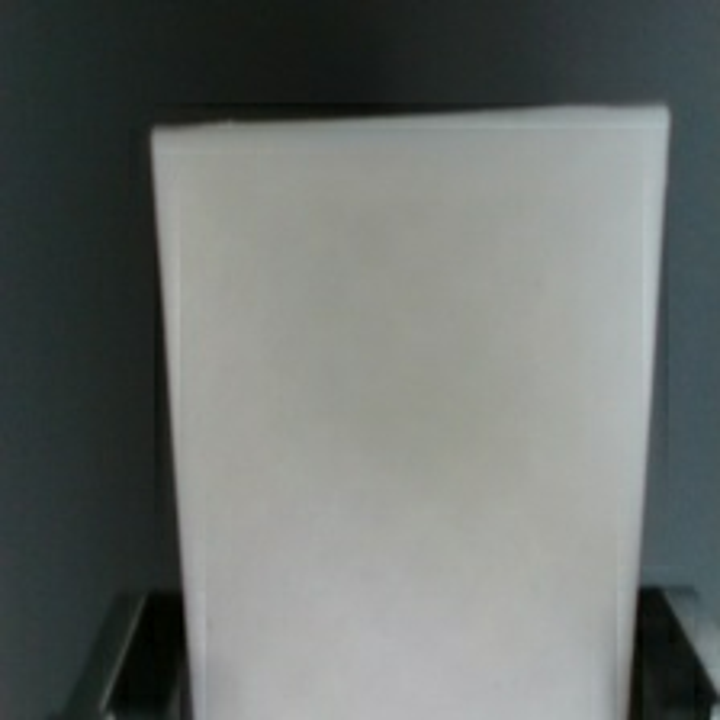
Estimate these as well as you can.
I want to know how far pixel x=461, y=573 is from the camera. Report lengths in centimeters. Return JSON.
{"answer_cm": 7.0}
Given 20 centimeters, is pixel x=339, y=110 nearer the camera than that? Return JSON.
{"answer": true}
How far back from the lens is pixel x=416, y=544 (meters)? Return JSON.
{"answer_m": 0.070}
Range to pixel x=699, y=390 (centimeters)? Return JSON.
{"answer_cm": 13.7}
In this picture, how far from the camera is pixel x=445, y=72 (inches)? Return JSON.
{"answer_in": 4.9}
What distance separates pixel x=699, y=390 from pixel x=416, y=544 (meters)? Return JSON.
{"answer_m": 0.106}
